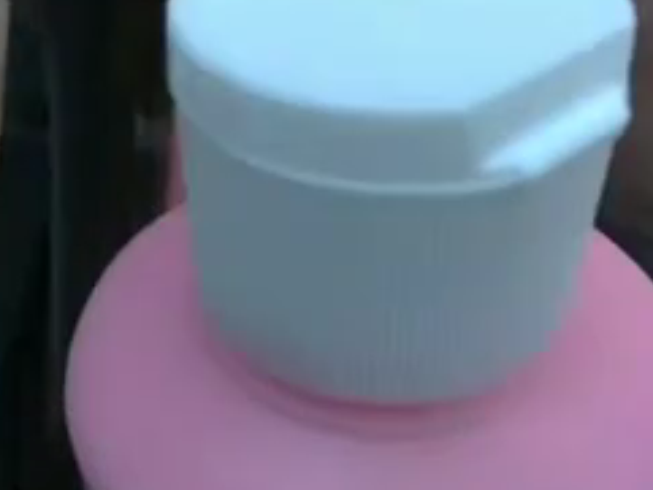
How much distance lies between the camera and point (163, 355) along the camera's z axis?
6.2 cm

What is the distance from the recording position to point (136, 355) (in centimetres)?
6.3

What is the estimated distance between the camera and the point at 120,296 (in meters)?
0.068

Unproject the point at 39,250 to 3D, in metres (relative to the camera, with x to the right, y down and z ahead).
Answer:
(-0.076, 0.001, 0.226)

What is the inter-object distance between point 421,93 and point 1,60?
9.25 inches

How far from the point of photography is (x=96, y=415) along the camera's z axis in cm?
6.3

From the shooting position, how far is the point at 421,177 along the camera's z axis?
4.5 centimetres

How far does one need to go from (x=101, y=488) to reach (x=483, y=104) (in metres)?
0.038

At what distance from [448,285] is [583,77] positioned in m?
0.014

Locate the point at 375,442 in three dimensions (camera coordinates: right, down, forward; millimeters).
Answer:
(3, 12, 56)

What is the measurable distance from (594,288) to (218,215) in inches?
1.24

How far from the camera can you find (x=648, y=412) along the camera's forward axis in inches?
2.43

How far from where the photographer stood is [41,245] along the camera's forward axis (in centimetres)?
22.6

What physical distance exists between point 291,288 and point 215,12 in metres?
0.017

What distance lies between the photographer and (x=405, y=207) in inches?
1.81

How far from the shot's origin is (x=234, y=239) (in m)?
0.051

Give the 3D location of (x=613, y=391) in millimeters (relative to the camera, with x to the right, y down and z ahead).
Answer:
(19, 10, 61)
